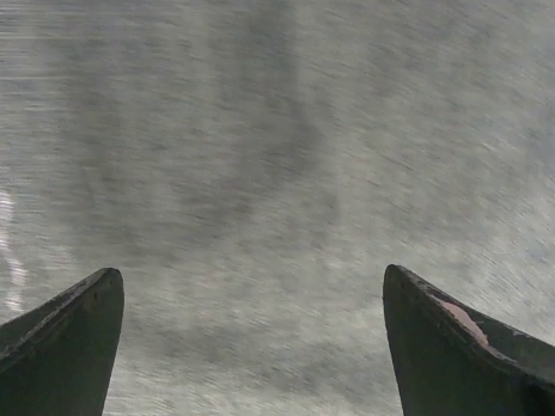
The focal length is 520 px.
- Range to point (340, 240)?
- It's roughly 7.0 inches from the lens.
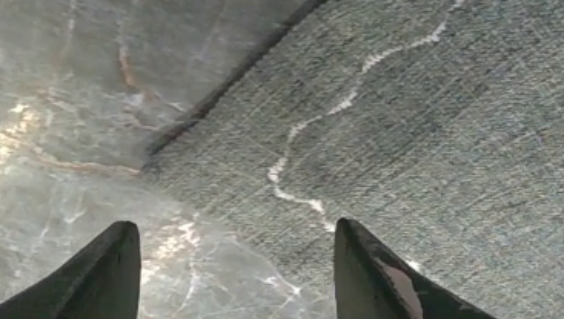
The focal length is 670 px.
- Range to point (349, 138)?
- It's roughly 6.0 inches from the lens.
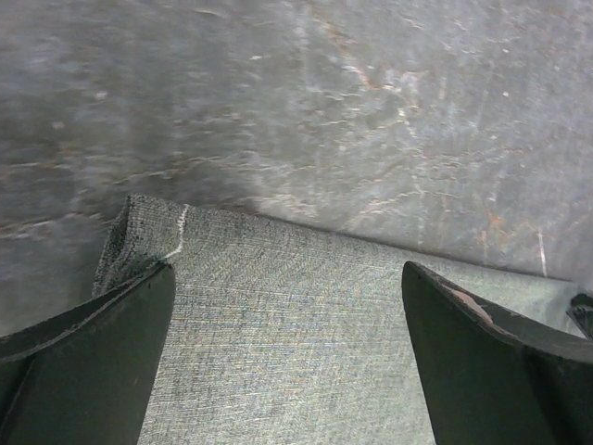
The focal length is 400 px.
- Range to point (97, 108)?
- It's roughly 4.9 inches from the lens.
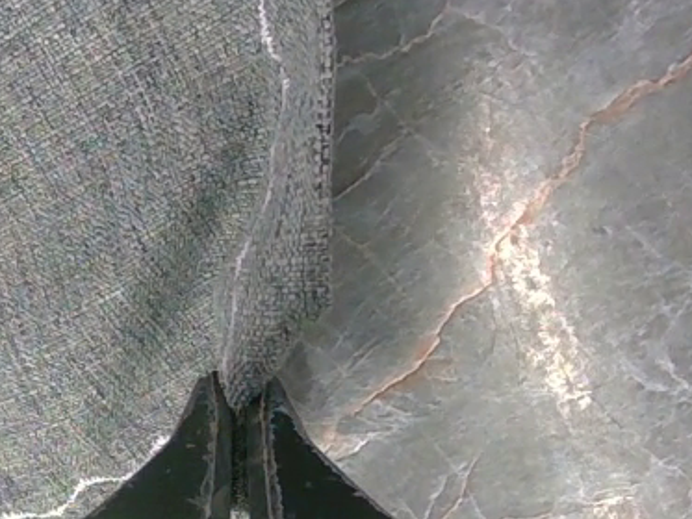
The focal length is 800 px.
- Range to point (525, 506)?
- It's roughly 6.8 inches from the lens.
